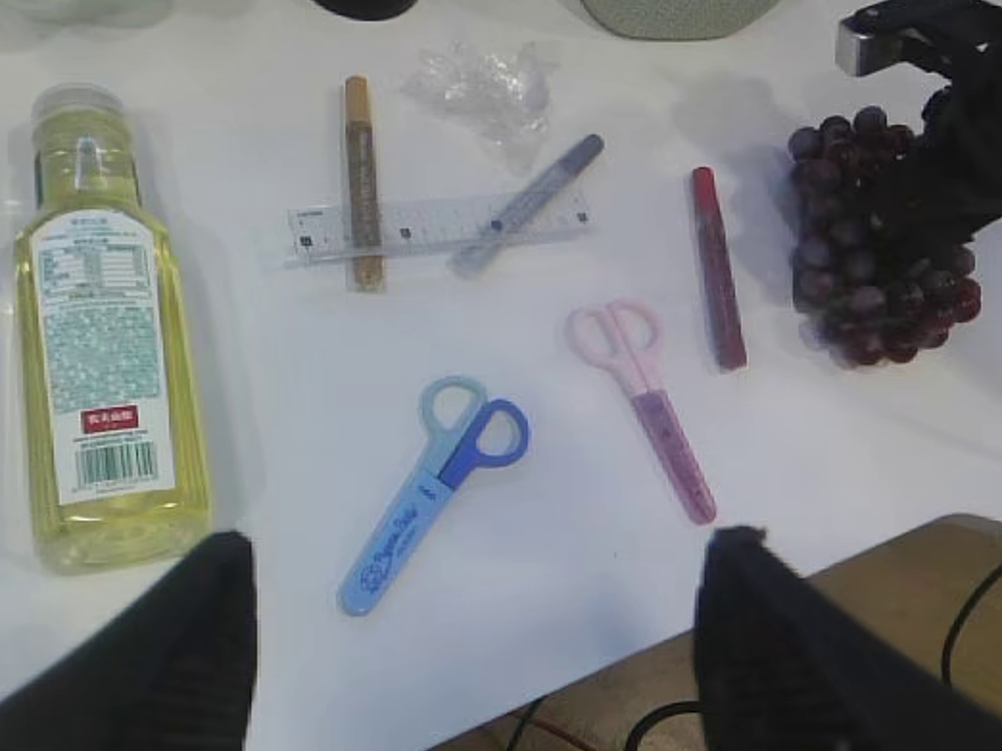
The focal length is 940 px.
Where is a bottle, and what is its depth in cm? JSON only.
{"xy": [112, 415], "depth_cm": 33.3}
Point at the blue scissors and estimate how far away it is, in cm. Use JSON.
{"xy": [453, 454], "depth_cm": 42.4}
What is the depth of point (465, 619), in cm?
39.7
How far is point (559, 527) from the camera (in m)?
0.43
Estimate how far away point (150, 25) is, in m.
0.50
